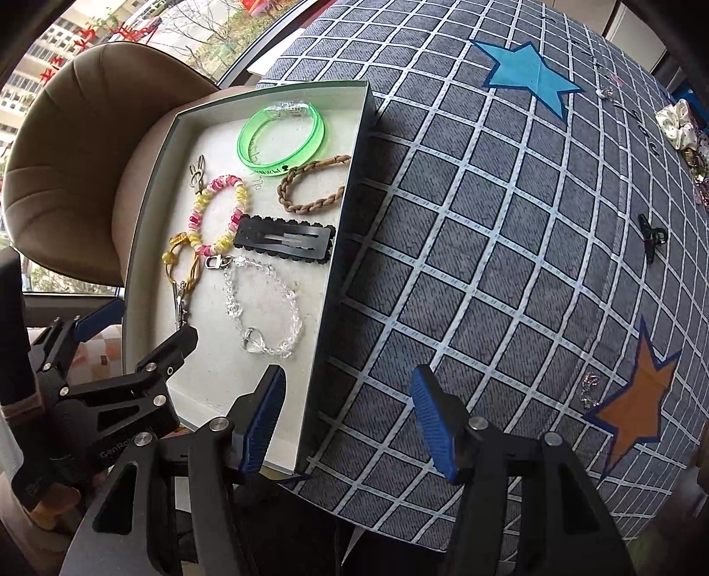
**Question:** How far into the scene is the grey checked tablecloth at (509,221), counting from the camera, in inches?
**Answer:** It's about 6.4 inches away.

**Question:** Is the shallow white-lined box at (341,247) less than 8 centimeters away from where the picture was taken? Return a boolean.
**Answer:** false

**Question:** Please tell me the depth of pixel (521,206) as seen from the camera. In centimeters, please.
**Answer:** It's about 16.0 centimeters away.

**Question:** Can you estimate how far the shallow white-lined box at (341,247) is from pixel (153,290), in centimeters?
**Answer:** I get 21.1 centimeters.

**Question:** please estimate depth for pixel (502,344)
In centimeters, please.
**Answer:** Roughly 16.4 centimeters.

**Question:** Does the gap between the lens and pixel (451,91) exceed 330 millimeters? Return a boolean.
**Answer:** false

